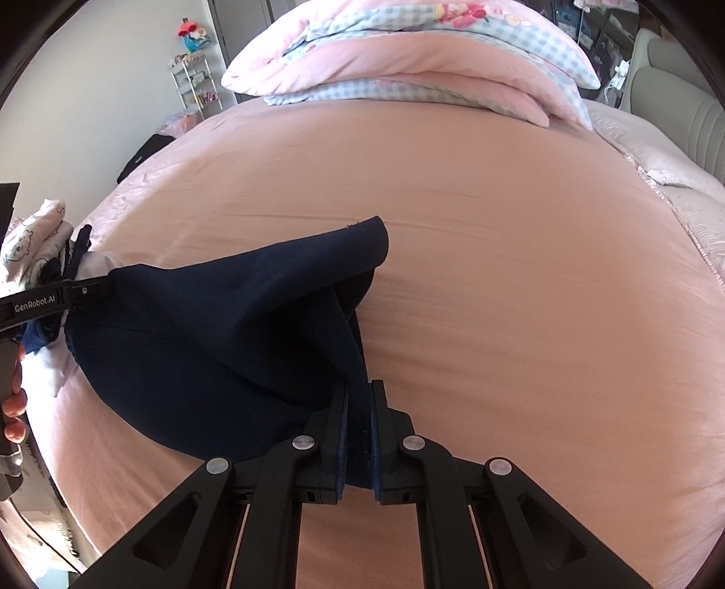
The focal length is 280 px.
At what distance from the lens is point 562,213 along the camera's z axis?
0.693 ft

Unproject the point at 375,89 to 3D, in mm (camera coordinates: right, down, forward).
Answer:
(32, -561, 529)

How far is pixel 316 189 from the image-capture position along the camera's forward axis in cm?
27.8

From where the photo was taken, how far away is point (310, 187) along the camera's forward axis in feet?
0.927

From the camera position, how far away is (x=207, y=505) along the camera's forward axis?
0.156 ft

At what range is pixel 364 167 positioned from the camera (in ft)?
0.973

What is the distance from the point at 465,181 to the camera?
0.255 meters

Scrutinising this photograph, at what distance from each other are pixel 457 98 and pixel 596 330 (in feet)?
1.956

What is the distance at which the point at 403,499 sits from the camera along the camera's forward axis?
0.062 m

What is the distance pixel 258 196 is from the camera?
0.293 metres

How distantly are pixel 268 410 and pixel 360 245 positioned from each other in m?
0.088

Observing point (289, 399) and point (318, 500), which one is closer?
point (318, 500)

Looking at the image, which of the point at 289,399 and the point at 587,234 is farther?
the point at 587,234

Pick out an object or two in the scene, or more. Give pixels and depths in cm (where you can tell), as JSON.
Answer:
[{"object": "sheet", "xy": [498, 249], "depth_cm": 19.1}, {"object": "navy garment", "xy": [217, 326]}]

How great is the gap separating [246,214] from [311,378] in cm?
22.6

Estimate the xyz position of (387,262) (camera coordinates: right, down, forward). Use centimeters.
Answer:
(1.8, -3.7, 19.7)

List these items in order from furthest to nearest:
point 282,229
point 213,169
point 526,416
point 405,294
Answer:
point 213,169, point 282,229, point 405,294, point 526,416

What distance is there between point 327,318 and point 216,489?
7.7cm
